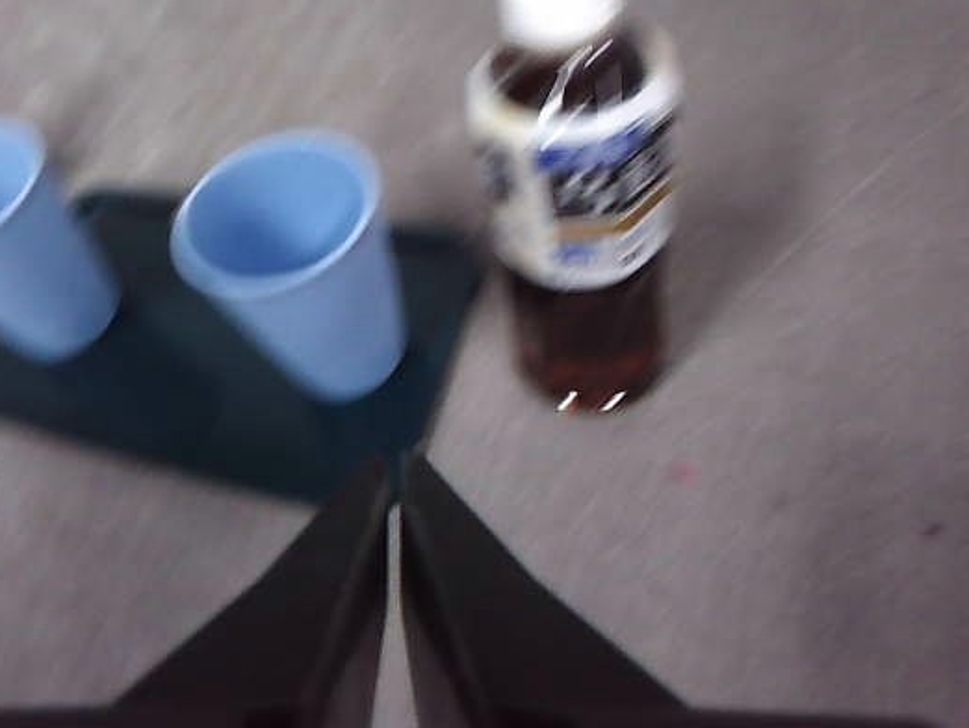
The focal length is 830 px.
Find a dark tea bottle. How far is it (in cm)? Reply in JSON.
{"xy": [570, 104], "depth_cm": 24.0}
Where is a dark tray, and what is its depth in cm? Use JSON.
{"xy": [171, 389], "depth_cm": 42.2}
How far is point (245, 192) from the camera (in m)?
0.363
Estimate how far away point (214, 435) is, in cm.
40.1
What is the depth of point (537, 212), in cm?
26.7
